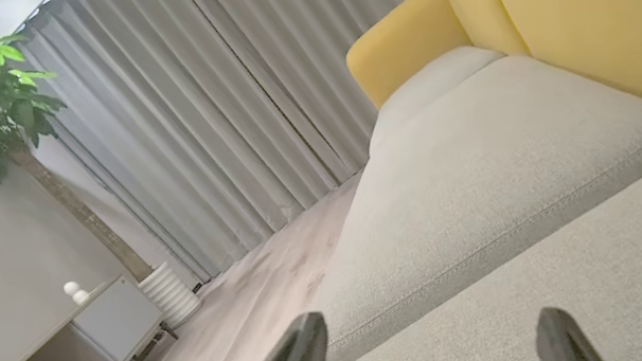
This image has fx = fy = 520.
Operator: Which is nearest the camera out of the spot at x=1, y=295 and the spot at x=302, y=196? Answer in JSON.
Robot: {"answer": "spot at x=1, y=295"}
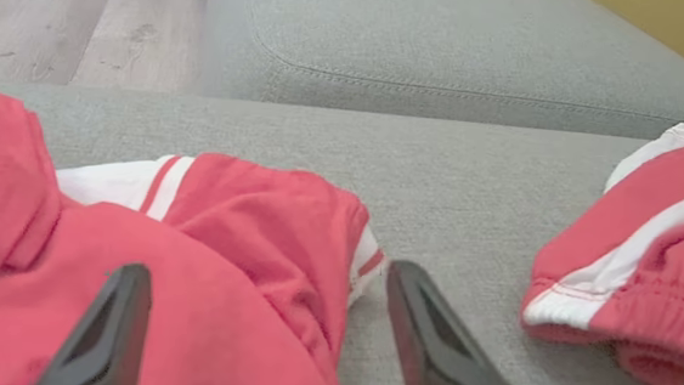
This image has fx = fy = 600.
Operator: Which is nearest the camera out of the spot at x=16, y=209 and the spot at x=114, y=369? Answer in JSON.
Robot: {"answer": "spot at x=114, y=369"}
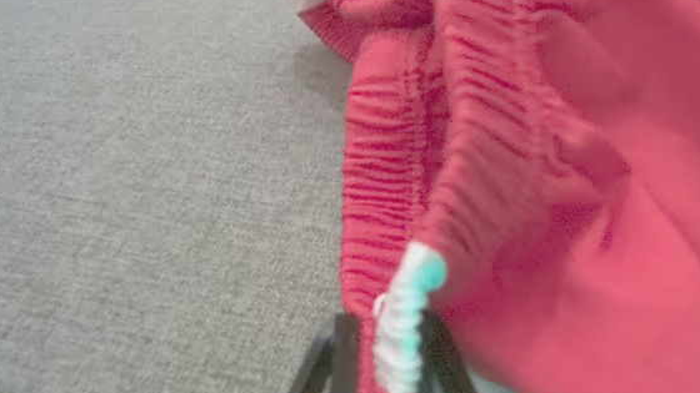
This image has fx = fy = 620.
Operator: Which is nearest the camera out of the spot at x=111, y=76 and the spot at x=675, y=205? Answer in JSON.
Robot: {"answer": "spot at x=675, y=205"}
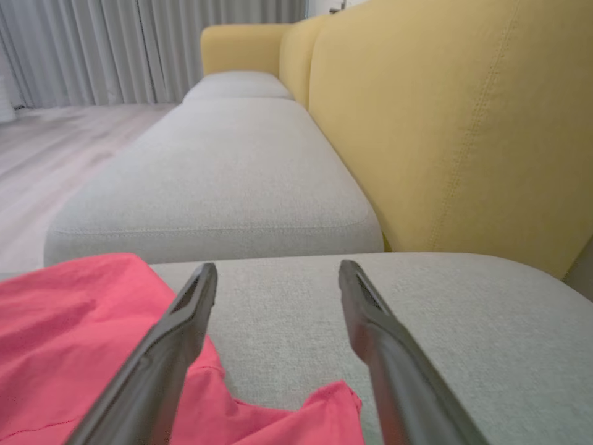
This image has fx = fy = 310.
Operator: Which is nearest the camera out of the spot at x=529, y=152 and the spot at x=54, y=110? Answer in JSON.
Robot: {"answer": "spot at x=529, y=152"}
